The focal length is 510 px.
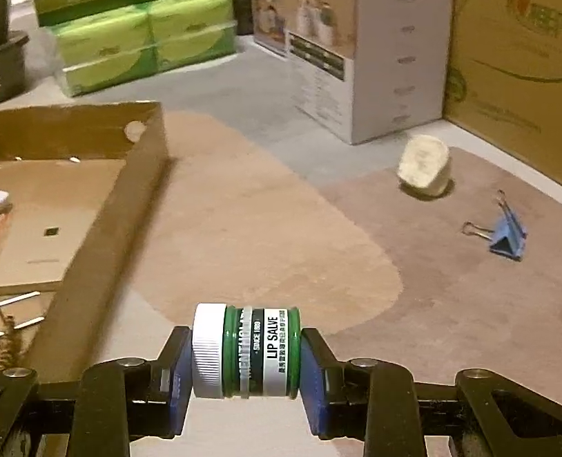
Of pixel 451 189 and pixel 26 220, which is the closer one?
pixel 26 220

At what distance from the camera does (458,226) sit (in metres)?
0.42

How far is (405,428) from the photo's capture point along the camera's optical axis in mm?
74

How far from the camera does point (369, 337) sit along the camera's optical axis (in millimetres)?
329

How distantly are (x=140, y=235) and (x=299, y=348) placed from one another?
310mm

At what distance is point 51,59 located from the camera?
2.202 ft

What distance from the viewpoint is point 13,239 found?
1.297 feet

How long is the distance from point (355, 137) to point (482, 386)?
17.81 inches

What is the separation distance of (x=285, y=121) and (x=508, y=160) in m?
0.25

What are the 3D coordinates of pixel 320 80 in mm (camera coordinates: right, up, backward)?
(42, 155, -530)

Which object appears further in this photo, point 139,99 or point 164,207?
point 139,99

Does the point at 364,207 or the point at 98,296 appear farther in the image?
the point at 364,207

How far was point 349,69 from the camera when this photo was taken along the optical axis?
1.567 feet

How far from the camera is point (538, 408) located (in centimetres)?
7.7

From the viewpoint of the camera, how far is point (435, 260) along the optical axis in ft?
1.26

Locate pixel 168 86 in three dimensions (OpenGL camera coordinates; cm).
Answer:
(-14.8, 18.8, -65.7)

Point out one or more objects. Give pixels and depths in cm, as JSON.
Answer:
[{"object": "green lip salve jar", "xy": [247, 350], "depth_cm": 13.1}, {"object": "white box", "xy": [371, 43], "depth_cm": 46.5}, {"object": "blue binder clip", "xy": [502, 233], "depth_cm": 38.8}, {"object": "tray", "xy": [137, 181], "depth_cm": 41.0}]

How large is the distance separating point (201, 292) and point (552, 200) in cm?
33.0
